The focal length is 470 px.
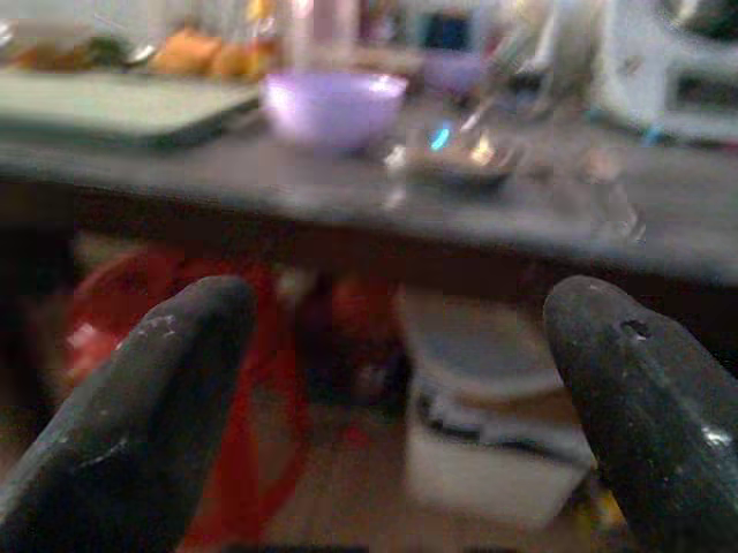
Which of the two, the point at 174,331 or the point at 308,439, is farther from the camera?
the point at 308,439

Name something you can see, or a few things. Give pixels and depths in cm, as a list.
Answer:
- white tub (489, 426): 81.7 cm

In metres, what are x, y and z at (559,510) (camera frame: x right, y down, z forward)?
(0.365, 0.460, 0.922)

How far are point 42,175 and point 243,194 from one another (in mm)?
160

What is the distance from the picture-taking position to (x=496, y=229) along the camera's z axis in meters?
0.349

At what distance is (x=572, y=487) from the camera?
2.765ft

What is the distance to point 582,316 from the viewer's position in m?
0.088

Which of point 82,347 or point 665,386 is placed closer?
point 665,386

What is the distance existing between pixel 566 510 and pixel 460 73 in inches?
34.05

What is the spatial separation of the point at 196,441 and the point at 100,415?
16mm

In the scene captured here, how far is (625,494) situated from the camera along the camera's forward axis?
2.89 inches

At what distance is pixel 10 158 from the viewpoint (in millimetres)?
368

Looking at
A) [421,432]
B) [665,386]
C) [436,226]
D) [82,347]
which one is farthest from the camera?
[421,432]

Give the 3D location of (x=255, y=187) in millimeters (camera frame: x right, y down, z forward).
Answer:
(-94, -71, 371)

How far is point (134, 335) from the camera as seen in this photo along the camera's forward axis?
0.229 feet

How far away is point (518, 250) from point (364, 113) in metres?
0.193

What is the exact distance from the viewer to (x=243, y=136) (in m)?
0.470

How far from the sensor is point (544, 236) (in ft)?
1.139
